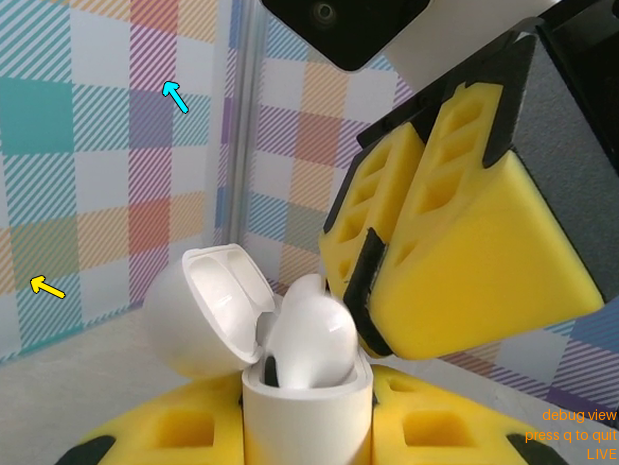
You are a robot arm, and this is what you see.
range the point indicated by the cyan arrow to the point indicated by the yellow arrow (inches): 14.0
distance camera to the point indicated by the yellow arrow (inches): 21.7
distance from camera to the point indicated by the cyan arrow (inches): 26.2
